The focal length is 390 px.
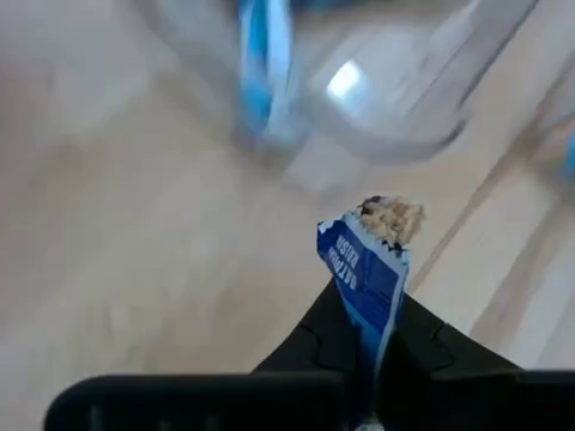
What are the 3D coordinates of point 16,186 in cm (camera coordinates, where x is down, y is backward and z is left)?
(-1.5, -20.8, 13.8)

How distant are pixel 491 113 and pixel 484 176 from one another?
4.9 centimetres

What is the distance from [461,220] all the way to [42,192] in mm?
242

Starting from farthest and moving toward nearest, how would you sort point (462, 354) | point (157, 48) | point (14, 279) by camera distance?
point (157, 48)
point (14, 279)
point (462, 354)

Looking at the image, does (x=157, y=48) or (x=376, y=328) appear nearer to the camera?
(x=376, y=328)

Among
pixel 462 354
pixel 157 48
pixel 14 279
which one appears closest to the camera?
pixel 462 354

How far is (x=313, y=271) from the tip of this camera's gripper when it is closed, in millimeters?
115

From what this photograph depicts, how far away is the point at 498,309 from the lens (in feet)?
0.773

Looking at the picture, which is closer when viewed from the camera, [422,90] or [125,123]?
[125,123]

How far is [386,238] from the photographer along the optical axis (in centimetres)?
7.7

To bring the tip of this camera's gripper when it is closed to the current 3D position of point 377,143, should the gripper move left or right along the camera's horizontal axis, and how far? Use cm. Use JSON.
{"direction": "right", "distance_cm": 3.9}

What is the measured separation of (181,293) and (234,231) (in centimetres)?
4.3

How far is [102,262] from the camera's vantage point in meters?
0.207

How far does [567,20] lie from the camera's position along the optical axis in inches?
11.49

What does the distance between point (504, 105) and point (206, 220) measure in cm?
22.1

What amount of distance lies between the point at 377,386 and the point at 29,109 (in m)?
0.228

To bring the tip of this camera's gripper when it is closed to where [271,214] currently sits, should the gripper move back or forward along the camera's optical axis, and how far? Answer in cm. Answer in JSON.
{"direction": "forward", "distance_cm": 11.7}

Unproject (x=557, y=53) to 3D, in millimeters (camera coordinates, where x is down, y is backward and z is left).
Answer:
(-126, -283, -209)

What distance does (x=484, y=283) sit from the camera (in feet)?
0.778

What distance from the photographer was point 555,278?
0.246 metres

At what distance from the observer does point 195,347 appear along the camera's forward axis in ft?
0.675

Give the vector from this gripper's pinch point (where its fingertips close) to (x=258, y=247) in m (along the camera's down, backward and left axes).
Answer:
(-0.002, -0.113, 0.035)

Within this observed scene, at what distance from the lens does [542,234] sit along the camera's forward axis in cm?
25.0

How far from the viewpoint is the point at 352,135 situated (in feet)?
0.794

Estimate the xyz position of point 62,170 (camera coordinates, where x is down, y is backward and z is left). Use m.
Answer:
(-0.023, -0.213, 0.117)

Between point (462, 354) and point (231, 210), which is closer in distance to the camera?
point (462, 354)

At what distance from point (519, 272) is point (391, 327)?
217mm
